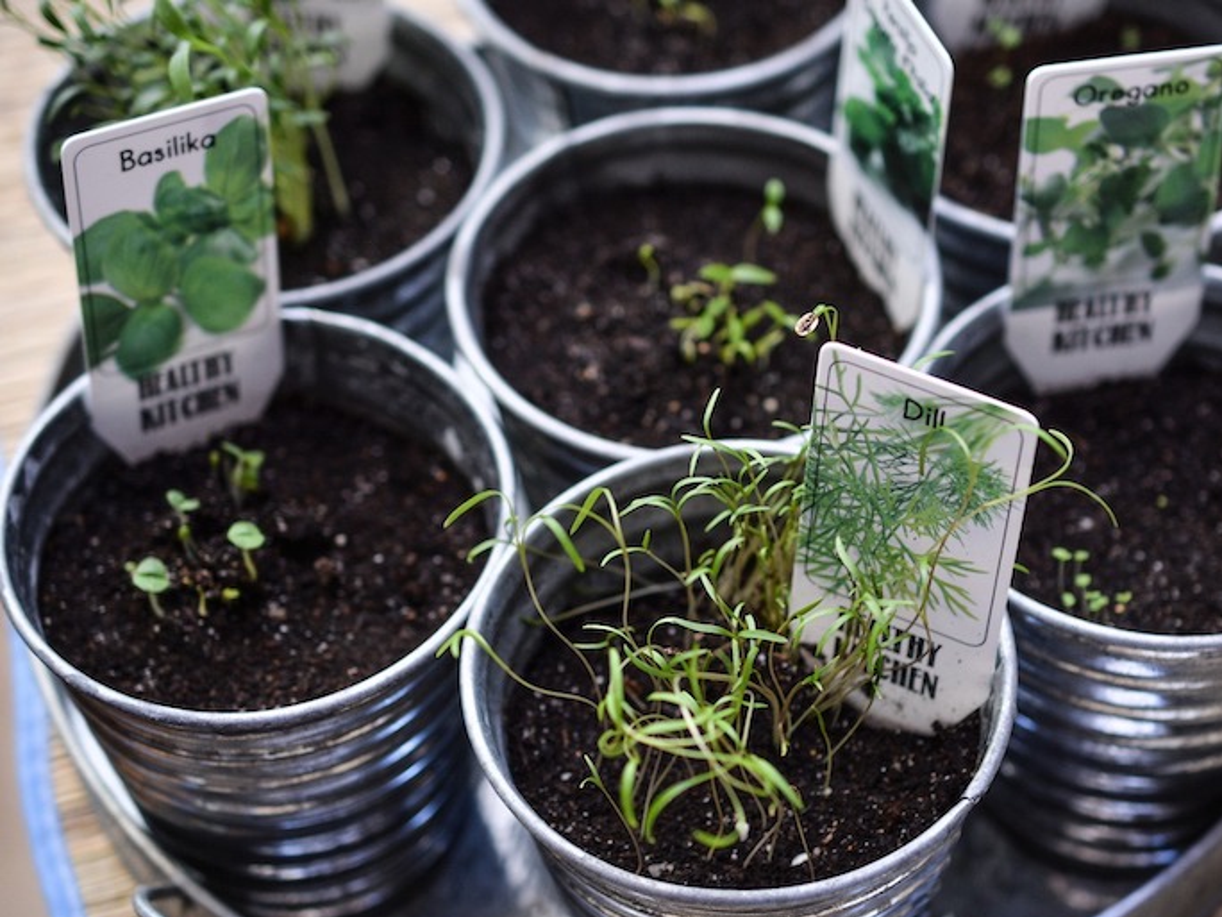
The depth at the plastic plant tag at (x=912, y=528) is 467 mm.
The depth at the herb seedling clump at (x=728, y=640) is 512 mm.
The width of the plastic plant tag at (x=912, y=528) is 40 mm.
